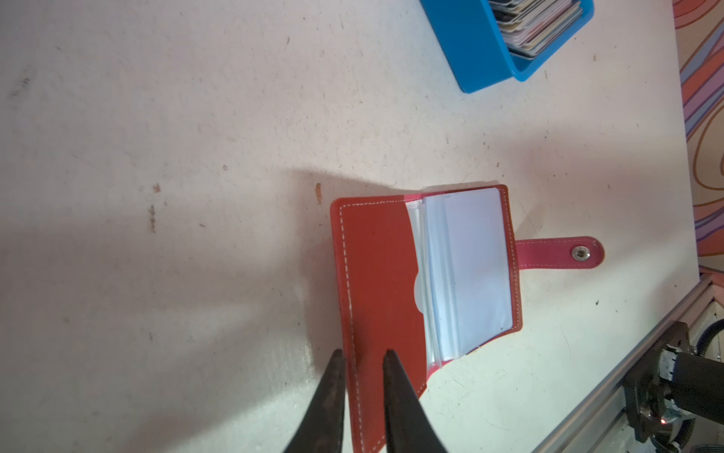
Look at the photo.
<question>Fingertips to the red card holder at x=383, y=323: how far? Tell me briefly.</question>
<answer>From the fingertips, the distance to the red card holder at x=383, y=323 comes to 1.1 inches.</answer>
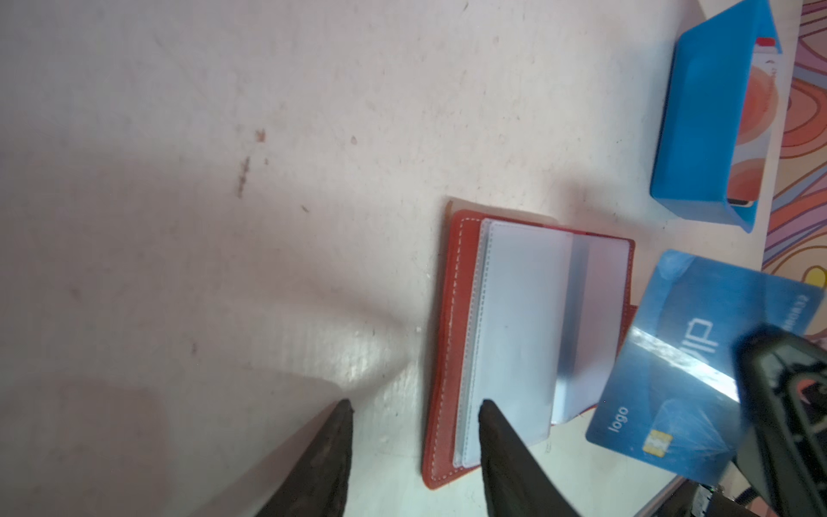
<question>Fingertips to the blue card at x=670, y=418: how far? Tell me briefly.</question>
<answer>From the fingertips, the distance to the blue card at x=670, y=418 comes to 4.4 inches.</answer>
